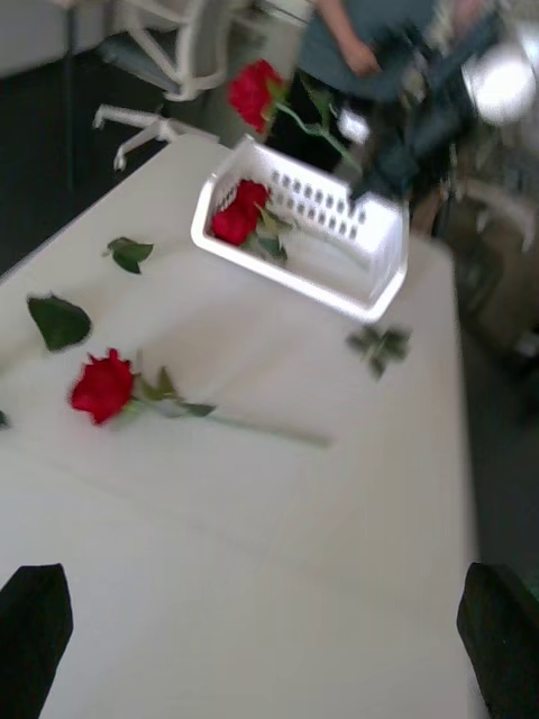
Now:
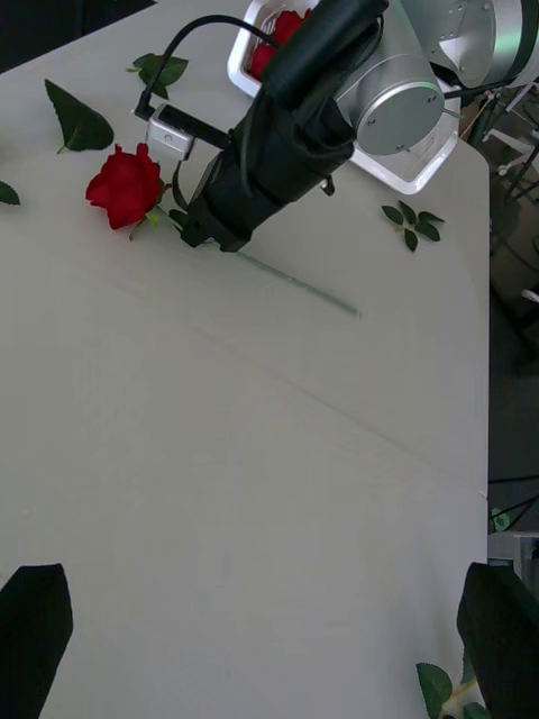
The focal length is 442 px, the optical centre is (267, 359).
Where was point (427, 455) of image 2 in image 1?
[410, 602]
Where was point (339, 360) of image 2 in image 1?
[315, 514]
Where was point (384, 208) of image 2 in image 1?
[349, 336]
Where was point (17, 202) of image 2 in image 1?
[6, 424]
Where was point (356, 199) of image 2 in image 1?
[322, 333]
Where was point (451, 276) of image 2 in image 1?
[421, 393]
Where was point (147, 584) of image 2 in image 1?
out of view
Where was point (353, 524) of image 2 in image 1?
[339, 698]
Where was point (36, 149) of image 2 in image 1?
[24, 357]
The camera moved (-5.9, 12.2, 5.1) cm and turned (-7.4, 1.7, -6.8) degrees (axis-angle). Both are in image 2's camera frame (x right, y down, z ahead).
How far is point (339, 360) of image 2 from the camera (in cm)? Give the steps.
Same point in image 1: (315, 514)
Lens distortion: small
With the camera's turn undone = (315, 514) rotated by (7.4, -1.7, 6.8) degrees = (286, 456)
Parallax in y = 456 - 360 = 96 px
Pixels from centre = 456 - 359 = 97 px
Depth = (focal length * move down - pixels from centre * move ahead) / parallax = (442 * 12.2 - 97 * 5.1) / 96 = (5392.4 - 494.7) / 96 = 4897.7 / 96 = 51.0 cm
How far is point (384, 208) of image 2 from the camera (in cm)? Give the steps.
Same point in image 1: (349, 336)
Lens distortion: small
With the camera's turn undone = (349, 336) rotated by (7.4, -1.7, 6.8) degrees = (342, 288)
Parallax in y = 288 - 208 = 80 px
Pixels from centre = 288 - 359 = -71 px
Depth = (focal length * move down - pixels from centre * move ahead) / parallax = (442 * 12.2 - (-71) * 5.1) / 80 = (5392.4 - (-362.1)) / 80 = 5754.5 / 80 = 71.9 cm
